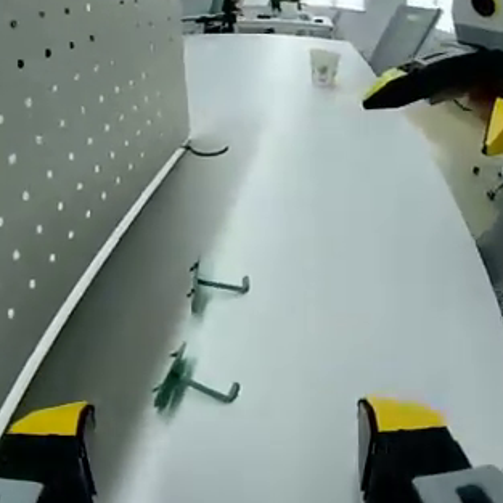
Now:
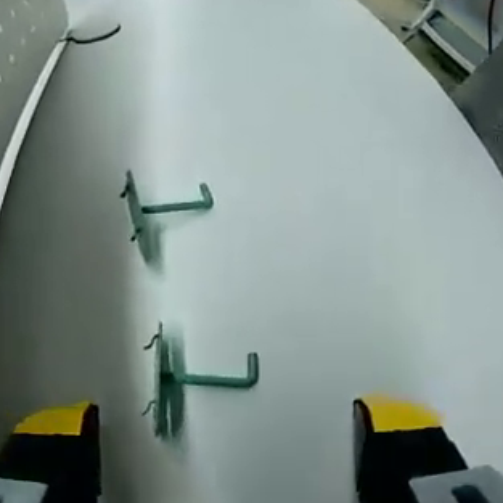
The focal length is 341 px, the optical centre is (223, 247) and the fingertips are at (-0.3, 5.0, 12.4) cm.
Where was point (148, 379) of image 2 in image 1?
[163, 372]
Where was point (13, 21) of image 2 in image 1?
[135, 115]
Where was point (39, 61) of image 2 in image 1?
[158, 161]
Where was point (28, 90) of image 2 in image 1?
[146, 180]
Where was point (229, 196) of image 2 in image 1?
[265, 288]
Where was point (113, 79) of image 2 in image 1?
[211, 191]
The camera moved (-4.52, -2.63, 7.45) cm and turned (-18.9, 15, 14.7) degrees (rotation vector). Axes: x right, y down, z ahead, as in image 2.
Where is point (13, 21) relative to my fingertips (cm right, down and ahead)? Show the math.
Match in image 1: (135, 115)
Lens distortion: too large to triangulate
Estimated depth ~ 16.6 cm
Right of the camera ~ -14.9 cm
Down from the camera ~ -15.9 cm
Offset = (right, down, depth) - fingertips = (-14.9, -15.9, 16.6) - (-0.3, 5.0, 12.4) = (-14.6, -20.9, 4.2) cm
Between the fingers? no
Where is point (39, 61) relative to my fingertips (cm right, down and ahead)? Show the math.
Match in image 1: (158, 161)
Lens distortion: too large to triangulate
Estimated depth ~ 21.9 cm
Right of the camera ~ -15.2 cm
Down from the camera ~ -15.2 cm
Offset = (right, down, depth) - fingertips = (-15.2, -15.2, 21.9) - (-0.3, 5.0, 12.4) = (-14.9, -20.2, 9.5) cm
Between the fingers? no
